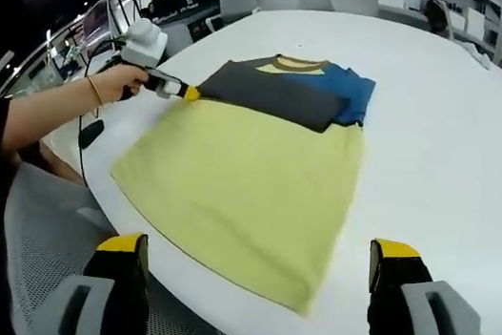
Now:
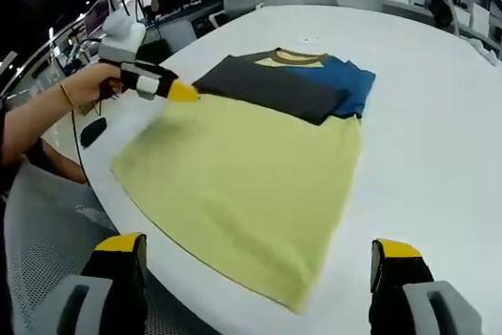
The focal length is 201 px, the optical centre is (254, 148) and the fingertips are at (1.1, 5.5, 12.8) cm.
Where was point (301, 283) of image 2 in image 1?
[306, 287]
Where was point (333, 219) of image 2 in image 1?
[336, 227]
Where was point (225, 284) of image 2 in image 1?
[227, 287]
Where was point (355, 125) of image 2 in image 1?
[357, 133]
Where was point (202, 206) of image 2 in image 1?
[203, 210]
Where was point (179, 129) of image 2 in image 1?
[181, 134]
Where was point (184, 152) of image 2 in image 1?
[185, 157]
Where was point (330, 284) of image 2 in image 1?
[334, 289]
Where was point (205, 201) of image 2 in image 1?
[205, 206]
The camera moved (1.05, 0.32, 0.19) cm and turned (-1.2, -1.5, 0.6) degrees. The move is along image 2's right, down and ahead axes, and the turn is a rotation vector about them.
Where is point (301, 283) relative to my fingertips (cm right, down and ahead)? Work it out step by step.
Match in image 1: (306, 287)
Lens distortion: too large to triangulate
Depth ≈ 14.6 cm
Right of the camera ≈ 4.2 cm
Down from the camera ≈ 12.0 cm
Offset = (right, down, depth) - fingertips = (4.2, 12.0, 14.6) - (1.1, 5.5, 12.8) = (3.1, 6.5, 1.8) cm
If I closed now, would that point be between the fingertips? no
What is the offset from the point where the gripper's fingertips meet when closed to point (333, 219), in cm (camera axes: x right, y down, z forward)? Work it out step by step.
Match in image 1: (336, 227)
Lens distortion: too large to triangulate
Depth ≈ 17.9 cm
Right of the camera ≈ 7.9 cm
Down from the camera ≈ 7.1 cm
Offset = (right, down, depth) - fingertips = (7.9, 7.1, 17.9) - (1.1, 5.5, 12.8) = (6.8, 1.6, 5.1) cm
If I closed now, would that point be between the fingertips? no
